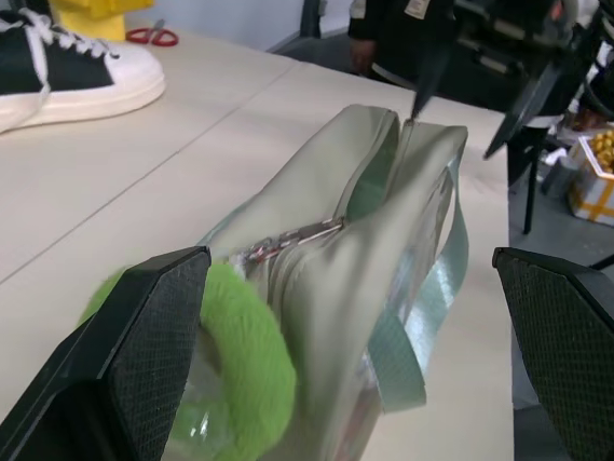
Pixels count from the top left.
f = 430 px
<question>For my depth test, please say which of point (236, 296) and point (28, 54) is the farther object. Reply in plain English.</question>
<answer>Point (28, 54) lies farther out.</answer>
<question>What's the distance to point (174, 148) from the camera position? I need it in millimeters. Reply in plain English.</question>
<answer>Somewhere near 490 mm.</answer>
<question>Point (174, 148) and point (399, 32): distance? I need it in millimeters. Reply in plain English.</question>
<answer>Around 611 mm.</answer>
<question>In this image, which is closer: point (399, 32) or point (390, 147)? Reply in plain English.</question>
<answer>Point (390, 147) is nearer the lens.</answer>
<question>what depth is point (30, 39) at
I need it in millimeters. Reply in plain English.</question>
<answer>That's 455 mm.</answer>
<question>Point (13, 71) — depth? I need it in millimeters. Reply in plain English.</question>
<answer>Maybe 446 mm.</answer>
